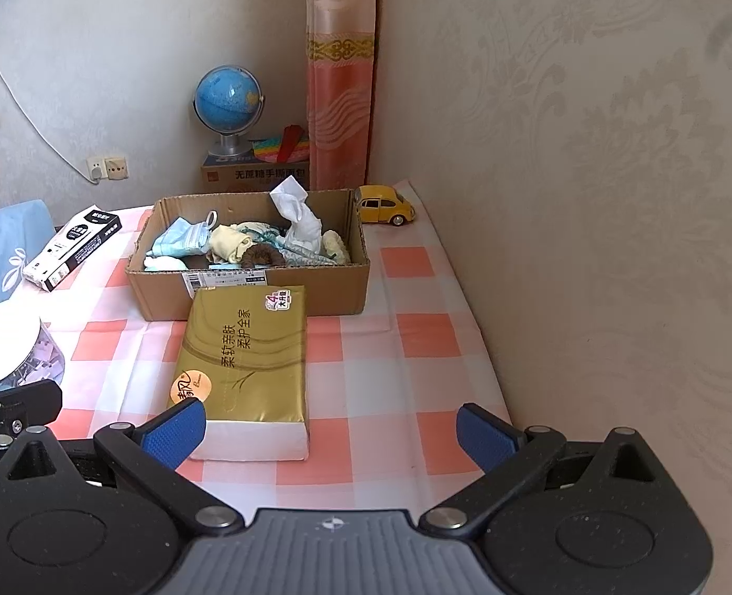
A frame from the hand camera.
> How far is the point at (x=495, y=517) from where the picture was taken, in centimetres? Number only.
5.5
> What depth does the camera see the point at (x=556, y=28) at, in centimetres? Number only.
21.1
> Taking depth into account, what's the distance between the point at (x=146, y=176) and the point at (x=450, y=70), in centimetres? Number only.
122.6
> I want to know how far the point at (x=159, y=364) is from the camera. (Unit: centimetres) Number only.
31.4
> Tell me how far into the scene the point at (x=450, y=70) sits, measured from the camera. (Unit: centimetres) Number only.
41.3
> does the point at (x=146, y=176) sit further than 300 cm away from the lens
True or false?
false
